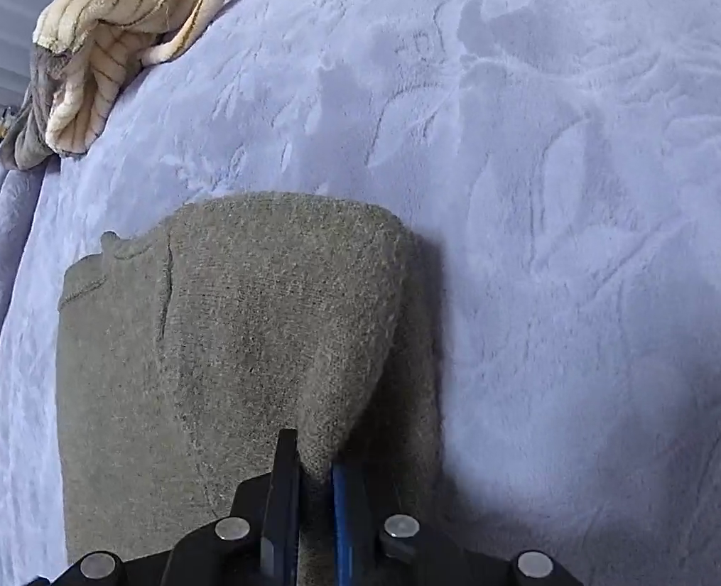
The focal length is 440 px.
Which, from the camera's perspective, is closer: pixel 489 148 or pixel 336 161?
pixel 489 148

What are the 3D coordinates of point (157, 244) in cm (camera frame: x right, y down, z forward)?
(-9.1, -2.3, 18.2)

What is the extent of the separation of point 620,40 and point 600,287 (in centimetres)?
8.2

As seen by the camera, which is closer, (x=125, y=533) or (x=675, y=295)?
(x=675, y=295)

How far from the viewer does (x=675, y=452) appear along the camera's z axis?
0.278 feet

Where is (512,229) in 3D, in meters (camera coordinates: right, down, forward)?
(0.045, -0.019, 0.122)

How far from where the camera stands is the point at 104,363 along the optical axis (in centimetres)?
19.4

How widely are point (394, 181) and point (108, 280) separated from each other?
0.172 meters

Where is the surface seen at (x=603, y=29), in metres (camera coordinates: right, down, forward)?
(0.082, -0.087, 0.108)

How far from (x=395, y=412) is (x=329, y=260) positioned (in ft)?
0.162

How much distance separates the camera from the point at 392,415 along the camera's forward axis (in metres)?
0.127

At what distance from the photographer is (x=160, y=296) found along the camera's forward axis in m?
0.167

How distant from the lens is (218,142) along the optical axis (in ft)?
0.700

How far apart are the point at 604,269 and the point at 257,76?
191 millimetres

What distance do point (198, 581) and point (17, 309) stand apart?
22.56 inches

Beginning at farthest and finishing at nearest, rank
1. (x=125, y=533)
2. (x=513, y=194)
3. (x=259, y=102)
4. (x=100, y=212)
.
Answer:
(x=100, y=212)
(x=259, y=102)
(x=125, y=533)
(x=513, y=194)

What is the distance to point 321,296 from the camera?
0.417ft

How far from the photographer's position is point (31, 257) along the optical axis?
45.0 cm

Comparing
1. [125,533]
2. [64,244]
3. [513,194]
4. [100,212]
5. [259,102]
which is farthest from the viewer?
[64,244]

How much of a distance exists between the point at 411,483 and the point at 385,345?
0.043m

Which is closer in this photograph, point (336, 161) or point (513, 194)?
point (513, 194)

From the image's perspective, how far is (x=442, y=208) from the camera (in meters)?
0.138

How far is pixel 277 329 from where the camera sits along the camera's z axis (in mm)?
131
